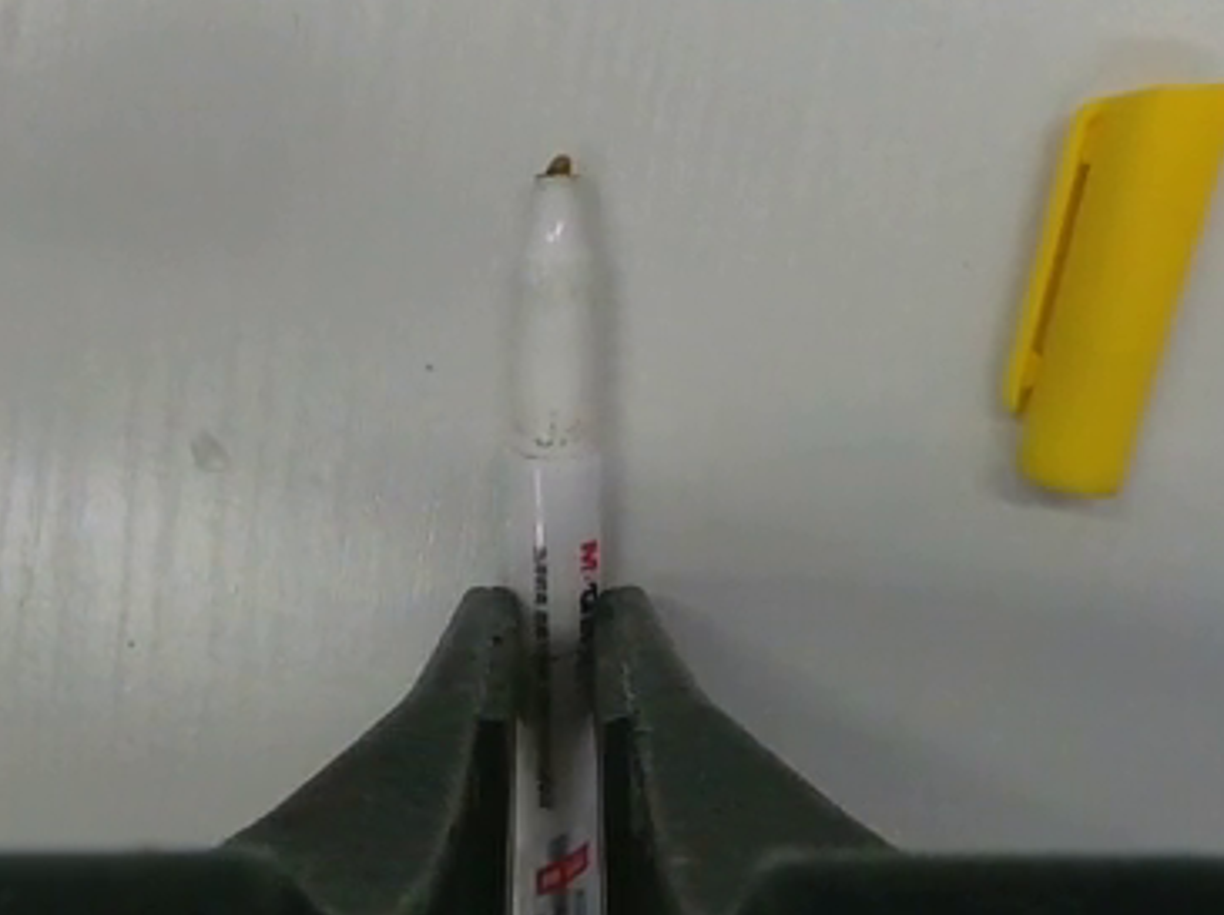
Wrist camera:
the pen near (558, 467) observed depth ... 142mm
the yellow cap near (1145, 149) distance from viewpoint ... 125mm
the yellow cap near (1145, 149) width across ... 14mm
